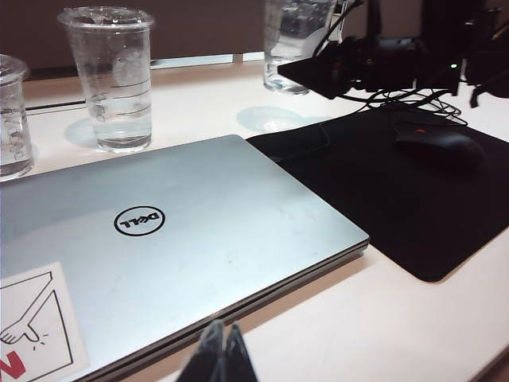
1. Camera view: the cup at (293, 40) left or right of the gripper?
right
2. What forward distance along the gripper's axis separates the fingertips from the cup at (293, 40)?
39 centimeters
